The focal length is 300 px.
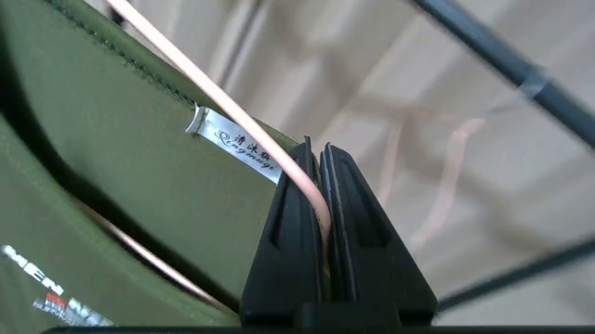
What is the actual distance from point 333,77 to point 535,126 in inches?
15.11

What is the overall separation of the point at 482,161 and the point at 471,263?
27.7 centimetres

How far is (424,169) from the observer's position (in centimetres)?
65.3

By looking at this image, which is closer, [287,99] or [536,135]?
[536,135]

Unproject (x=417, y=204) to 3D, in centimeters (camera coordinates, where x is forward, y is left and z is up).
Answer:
(70.4, -28.6, -8.5)

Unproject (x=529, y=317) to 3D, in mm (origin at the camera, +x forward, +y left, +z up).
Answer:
(714, -562, -361)

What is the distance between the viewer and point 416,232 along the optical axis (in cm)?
74.2

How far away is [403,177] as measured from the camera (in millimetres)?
686

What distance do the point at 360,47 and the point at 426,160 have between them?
275 mm

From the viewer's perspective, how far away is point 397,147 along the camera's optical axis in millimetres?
660

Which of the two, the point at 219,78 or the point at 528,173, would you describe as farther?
the point at 219,78

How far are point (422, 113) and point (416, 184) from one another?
0.168 meters

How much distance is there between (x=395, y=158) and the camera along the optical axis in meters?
0.674

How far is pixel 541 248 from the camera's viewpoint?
623mm

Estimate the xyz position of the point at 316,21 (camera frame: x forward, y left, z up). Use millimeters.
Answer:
(599, -40, 296)

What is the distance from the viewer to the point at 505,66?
25.9 centimetres

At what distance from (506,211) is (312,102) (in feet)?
1.549

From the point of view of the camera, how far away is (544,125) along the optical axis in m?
0.522

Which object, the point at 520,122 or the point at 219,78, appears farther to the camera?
the point at 219,78

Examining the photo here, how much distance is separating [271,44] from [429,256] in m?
0.648

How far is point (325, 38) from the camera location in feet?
2.001
